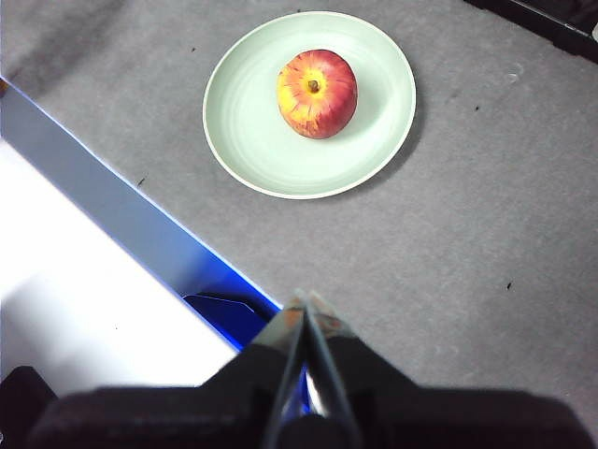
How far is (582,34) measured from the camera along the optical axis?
381 mm

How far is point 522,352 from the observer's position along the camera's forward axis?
326 mm

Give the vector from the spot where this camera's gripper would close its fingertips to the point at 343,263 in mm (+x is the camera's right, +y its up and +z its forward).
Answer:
(32, -9, 234)

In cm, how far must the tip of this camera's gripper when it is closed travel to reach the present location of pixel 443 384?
24.2

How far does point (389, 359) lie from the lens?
33.8 cm

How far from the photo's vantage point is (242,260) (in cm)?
38.0

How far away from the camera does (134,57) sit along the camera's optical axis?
0.47m

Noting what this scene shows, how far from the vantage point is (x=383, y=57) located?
407 millimetres

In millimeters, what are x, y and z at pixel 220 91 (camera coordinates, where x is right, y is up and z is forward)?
(-85, 131, 420)

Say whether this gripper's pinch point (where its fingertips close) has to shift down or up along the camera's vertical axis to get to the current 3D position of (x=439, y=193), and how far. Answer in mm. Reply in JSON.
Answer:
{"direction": "up", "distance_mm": 53}

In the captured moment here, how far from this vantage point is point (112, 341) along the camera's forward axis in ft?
1.20

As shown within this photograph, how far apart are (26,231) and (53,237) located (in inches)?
1.20

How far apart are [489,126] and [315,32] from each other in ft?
0.64

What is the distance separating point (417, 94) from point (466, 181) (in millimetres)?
100

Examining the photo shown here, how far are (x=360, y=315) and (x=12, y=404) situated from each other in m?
0.29

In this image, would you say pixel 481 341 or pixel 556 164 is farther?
pixel 556 164

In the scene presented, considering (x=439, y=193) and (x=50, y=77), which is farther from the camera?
(x=50, y=77)

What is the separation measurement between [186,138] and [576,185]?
361 millimetres

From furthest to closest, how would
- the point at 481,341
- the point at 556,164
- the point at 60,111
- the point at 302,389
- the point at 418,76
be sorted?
the point at 60,111
the point at 418,76
the point at 556,164
the point at 481,341
the point at 302,389

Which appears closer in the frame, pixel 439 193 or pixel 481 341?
pixel 481 341

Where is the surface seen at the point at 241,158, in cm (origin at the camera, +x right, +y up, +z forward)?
(-6.3, 6.3, 40.8)

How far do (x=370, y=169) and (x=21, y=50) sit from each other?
436mm

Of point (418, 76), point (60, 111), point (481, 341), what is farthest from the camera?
point (60, 111)

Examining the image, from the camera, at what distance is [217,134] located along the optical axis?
41.0 centimetres

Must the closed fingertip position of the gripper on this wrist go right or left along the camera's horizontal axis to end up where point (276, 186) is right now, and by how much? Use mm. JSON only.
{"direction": "left", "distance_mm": 28}

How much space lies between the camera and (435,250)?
36.0cm

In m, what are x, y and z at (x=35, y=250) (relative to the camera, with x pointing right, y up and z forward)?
(-0.257, -0.026, 0.402)
